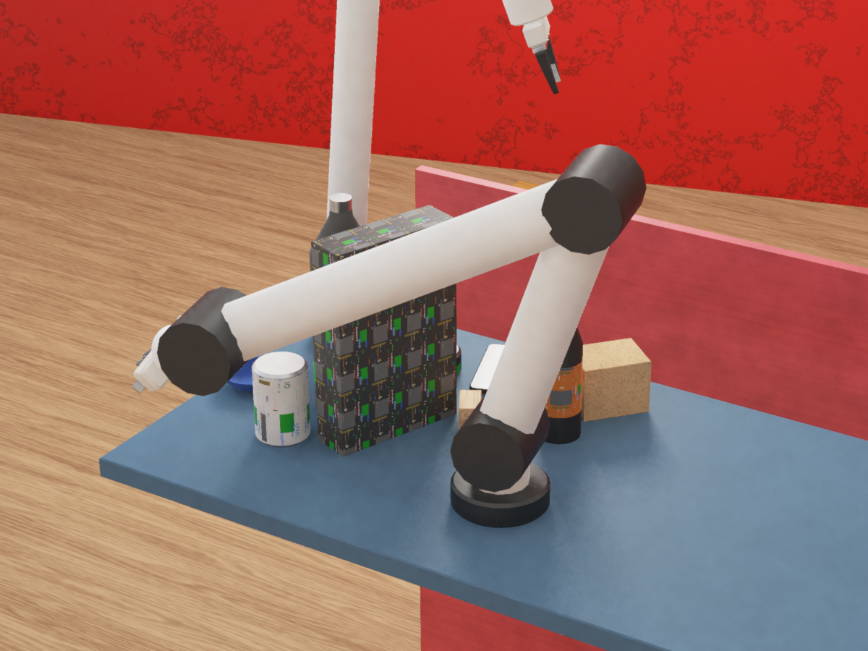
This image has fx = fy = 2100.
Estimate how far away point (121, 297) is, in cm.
533.6
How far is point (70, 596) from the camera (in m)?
4.130
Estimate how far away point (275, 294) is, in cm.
250.1
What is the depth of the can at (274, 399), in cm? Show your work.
True size: about 7.2 cm
Edge pixels: (254, 400), (308, 398)
Size in pixels = sqrt((308 - 254)^2 + (400 - 398)^2) = 54 px
Depth = focal length * true size / size in pixels = 2100 * 7.2 / 54 = 280.0 cm
